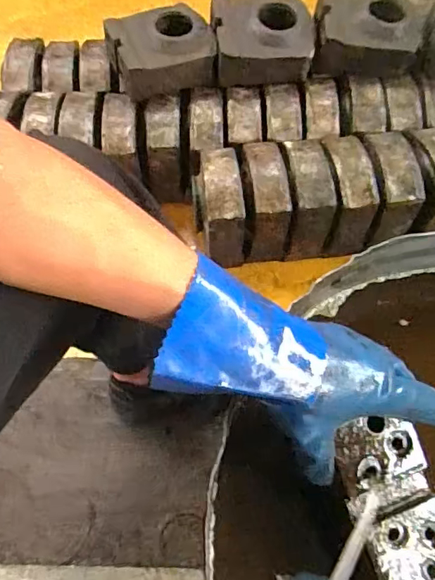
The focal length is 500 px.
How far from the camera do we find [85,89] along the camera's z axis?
1.02m

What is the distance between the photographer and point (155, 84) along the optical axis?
0.97 meters

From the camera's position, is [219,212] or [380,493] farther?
[219,212]

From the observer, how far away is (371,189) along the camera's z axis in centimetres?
86.4

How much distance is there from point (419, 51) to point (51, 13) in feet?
3.54

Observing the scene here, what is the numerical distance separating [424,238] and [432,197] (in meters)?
0.40

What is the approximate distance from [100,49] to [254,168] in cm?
44.6

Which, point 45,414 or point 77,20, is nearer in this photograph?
point 45,414

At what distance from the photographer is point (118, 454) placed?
812 mm

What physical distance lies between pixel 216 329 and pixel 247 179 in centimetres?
59.1

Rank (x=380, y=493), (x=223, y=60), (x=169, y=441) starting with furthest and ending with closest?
(x=223, y=60) > (x=169, y=441) > (x=380, y=493)

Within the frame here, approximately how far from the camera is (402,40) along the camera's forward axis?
0.96 meters

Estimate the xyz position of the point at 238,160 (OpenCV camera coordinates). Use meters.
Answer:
(0.035, -0.231, 0.903)

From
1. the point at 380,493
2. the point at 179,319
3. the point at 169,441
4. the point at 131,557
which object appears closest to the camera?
the point at 179,319

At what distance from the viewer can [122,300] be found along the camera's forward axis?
0.34 meters

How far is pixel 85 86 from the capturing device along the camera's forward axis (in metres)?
1.03

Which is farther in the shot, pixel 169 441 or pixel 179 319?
pixel 169 441

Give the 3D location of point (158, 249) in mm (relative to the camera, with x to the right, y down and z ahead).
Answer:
(-42, -28, 344)

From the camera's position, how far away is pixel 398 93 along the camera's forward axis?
3.274 ft

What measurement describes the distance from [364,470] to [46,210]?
1.014 ft

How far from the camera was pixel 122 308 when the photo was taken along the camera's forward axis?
0.36 m

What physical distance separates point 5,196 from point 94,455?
61.8cm

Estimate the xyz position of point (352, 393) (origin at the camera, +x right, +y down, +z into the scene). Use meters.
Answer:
(0.100, 0.077, 0.373)
